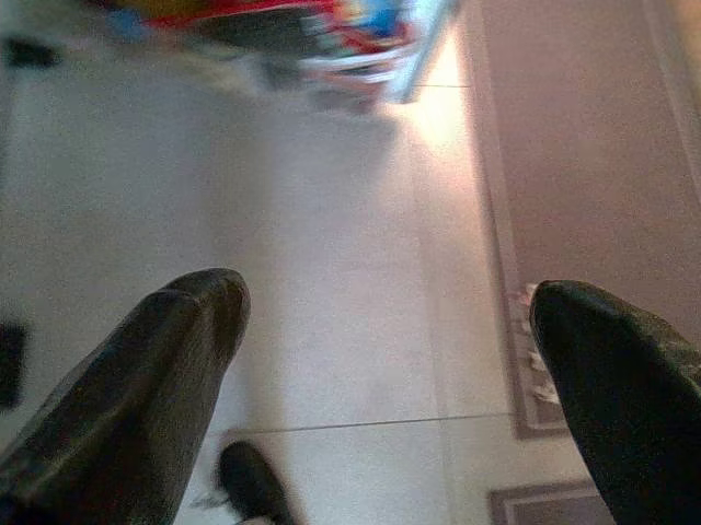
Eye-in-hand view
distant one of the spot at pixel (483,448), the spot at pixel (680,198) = The spot at pixel (680,198)
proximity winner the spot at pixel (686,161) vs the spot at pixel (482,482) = The spot at pixel (482,482)
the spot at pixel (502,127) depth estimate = 79.0 cm
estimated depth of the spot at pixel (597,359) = 7.8 cm
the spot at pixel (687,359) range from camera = 6.4 cm
